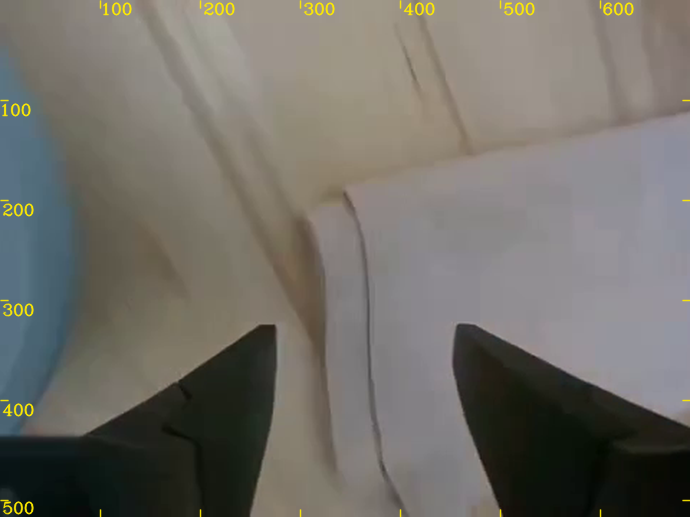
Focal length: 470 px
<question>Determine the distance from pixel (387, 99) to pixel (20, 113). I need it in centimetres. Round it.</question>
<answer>Around 9 centimetres, point to point.</answer>
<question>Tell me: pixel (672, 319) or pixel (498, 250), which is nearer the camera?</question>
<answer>Pixel (498, 250) is in front.</answer>
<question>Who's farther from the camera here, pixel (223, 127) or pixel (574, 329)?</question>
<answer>Pixel (574, 329) sits farther back.</answer>
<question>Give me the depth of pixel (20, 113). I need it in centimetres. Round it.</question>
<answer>Maybe 10 centimetres.</answer>
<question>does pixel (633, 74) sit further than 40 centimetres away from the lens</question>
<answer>no</answer>
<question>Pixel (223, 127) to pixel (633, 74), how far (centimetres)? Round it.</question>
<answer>About 14 centimetres apart.</answer>
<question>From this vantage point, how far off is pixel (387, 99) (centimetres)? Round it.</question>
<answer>About 14 centimetres.</answer>
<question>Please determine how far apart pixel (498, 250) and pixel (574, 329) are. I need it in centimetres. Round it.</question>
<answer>It comes to 5 centimetres.</answer>
